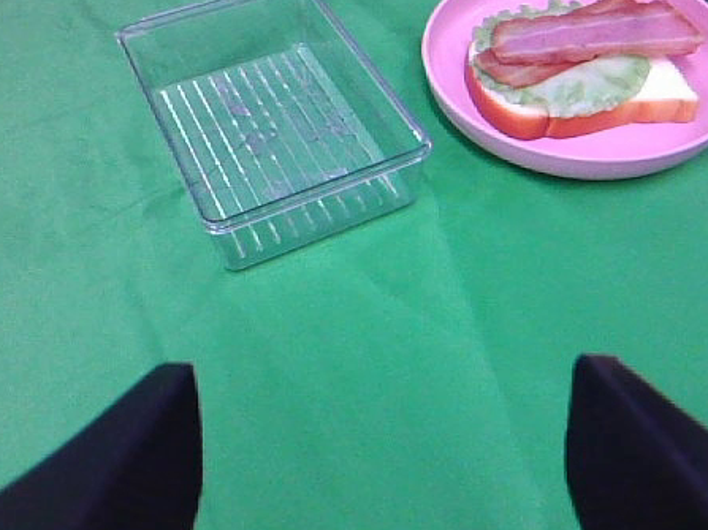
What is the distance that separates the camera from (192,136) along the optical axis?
508 mm

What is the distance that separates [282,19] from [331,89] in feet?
0.209

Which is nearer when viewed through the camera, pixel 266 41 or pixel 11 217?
pixel 11 217

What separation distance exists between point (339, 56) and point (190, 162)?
0.388ft

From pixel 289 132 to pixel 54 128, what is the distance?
0.507 ft

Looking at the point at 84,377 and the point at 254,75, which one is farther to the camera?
the point at 254,75

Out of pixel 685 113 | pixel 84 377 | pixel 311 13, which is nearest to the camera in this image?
pixel 84 377

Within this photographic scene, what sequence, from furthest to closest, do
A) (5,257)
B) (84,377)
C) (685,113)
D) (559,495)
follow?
(685,113) → (5,257) → (84,377) → (559,495)

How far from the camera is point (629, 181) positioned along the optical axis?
0.472m

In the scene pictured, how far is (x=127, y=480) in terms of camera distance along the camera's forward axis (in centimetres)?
9.2

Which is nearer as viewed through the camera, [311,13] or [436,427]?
[436,427]

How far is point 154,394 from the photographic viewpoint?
10.6 centimetres

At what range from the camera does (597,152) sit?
18.95 inches

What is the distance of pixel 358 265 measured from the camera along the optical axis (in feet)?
1.450

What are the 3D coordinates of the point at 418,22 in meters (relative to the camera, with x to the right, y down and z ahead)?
(0.049, -0.182, 0.574)

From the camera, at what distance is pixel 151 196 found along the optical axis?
479 mm

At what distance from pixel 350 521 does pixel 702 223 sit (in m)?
0.262

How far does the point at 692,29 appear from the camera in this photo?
19.93 inches

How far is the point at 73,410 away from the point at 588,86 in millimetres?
350

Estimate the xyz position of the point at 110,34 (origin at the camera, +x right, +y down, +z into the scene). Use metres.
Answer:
(-0.180, -0.171, 0.578)

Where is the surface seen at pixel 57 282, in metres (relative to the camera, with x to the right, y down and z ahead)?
(-0.164, 0.009, 0.444)

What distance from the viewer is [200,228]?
0.463m

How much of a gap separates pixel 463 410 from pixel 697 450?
30.3cm
